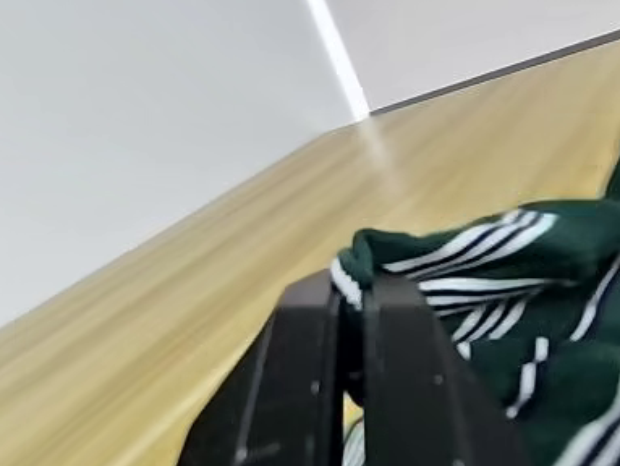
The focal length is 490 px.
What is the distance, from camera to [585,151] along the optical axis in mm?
381

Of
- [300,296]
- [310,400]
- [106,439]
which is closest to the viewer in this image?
[310,400]

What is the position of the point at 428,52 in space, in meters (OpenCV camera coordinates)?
(0.217, -0.330, 0.876)

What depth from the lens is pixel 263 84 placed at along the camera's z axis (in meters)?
0.87

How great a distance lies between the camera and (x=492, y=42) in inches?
31.92

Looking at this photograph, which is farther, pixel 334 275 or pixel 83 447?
pixel 83 447

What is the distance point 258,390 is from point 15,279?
0.66 metres

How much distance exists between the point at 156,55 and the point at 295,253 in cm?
45.6

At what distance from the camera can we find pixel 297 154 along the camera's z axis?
0.86m

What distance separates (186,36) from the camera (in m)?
0.78

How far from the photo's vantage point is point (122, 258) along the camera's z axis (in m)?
0.70

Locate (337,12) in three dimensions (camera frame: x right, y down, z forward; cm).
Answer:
(5.4, -42.3, 93.0)

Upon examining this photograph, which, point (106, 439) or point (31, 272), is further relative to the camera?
point (31, 272)

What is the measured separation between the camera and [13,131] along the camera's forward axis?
2.035 feet

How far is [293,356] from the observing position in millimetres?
68

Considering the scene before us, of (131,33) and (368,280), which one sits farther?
(131,33)

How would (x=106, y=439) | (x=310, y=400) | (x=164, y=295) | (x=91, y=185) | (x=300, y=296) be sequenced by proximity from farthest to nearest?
(x=91, y=185), (x=164, y=295), (x=106, y=439), (x=300, y=296), (x=310, y=400)

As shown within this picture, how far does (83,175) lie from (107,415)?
1.370 feet

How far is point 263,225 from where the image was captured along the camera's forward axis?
1.856 ft

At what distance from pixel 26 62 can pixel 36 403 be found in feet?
1.43

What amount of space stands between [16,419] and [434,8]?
0.82 metres

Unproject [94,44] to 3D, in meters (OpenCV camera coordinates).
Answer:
(-0.291, -0.257, 0.687)

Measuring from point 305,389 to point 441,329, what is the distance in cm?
2.2
